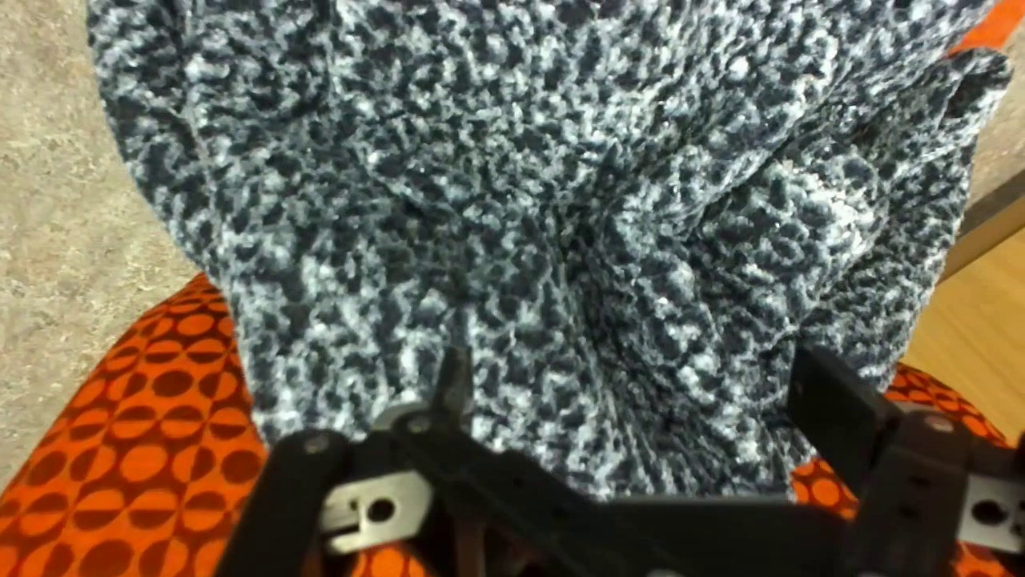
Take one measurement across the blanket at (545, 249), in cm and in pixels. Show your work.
Physical size: about 37.1 cm
Edge pixels: (182, 249), (947, 249)
Apparent size = 947 - 182 = 765 px
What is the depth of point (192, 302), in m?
0.250
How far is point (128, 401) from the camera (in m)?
0.208
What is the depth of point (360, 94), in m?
0.226
